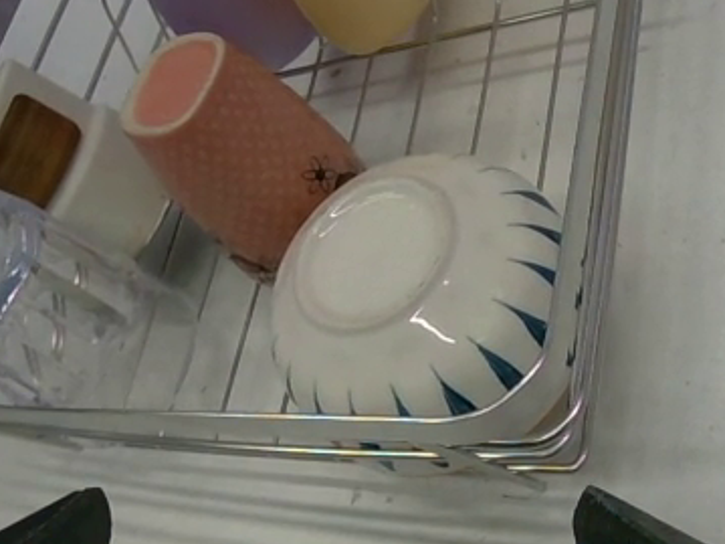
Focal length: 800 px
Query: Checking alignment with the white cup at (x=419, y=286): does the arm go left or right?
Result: right
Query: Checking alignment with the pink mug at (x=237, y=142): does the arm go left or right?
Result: left
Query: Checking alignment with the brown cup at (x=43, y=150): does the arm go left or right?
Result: left
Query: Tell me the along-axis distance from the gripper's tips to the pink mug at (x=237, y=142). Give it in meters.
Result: 0.153 m
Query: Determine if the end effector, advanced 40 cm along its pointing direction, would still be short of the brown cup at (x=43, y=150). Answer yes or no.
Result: no
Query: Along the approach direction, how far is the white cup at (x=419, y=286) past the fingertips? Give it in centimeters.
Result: 8.7 cm
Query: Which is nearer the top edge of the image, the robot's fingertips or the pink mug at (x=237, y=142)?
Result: the pink mug at (x=237, y=142)
